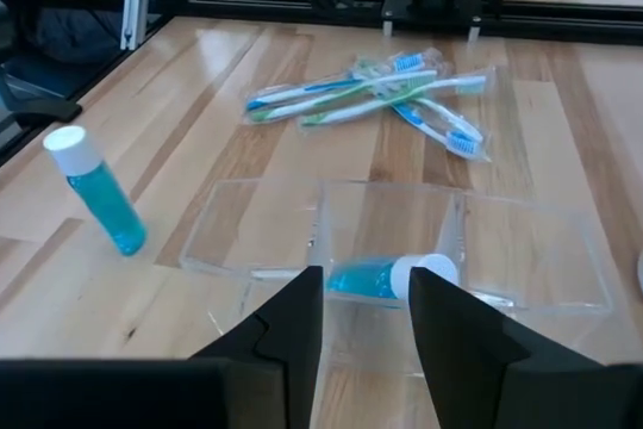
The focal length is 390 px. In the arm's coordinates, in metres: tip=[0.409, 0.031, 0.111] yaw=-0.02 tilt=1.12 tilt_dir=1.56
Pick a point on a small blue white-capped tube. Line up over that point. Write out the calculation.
Small blue white-capped tube: pixel (384, 280)
Where the gripper would land: (354, 417)
Error right in the picture ≈ 0.010 m
Error up in the picture ≈ 0.024 m
Picture right, in the arm's axes = (cos(yaw), sin(yaw)) = (cos(-0.02), sin(-0.02)) = (1.000, -0.020)
Picture up, in the arm's axes = (-sin(yaw), cos(yaw)) = (0.020, 1.000)
Move = error right × picture right + error up × picture up = 0.010 × (1.000, -0.020) + 0.024 × (0.020, 1.000) = (0.010, 0.024) m
New position = tip + move = (0.409, 0.031) + (0.010, 0.024) = (0.419, 0.055) m
Length of the move = √(0.010² + 0.024²) = 0.026 m
Lined up before the move (within 0.02 m)? 0.026 ≥ 0.02, so no
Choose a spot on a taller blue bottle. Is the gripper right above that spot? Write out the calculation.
Taller blue bottle: pixel (97, 192)
Where the gripper would land: (354, 417)
Error right in the picture ≈ -0.154 m
Error up in the picture ≈ 0.109 m
Picture right, in the arm's axes = (cos(yaw), sin(yaw)) = (cos(-0.02), sin(-0.02)) = (1.000, -0.020)
Picture up, in the arm's axes = (-sin(yaw), cos(yaw)) = (0.020, 1.000)
Move = error right × picture right + error up × picture up = -0.154 × (1.000, -0.020) + 0.109 × (0.020, 1.000) = (-0.152, 0.112) m
New position = tip + move = (0.409, 0.031) + (-0.152, 0.112) = (0.257, 0.143) m
Length of the move = √((-0.152)² + 0.112²) = 0.189 m
Lined up (within 0.02 m)? 0.189 ≥ 0.02, so no
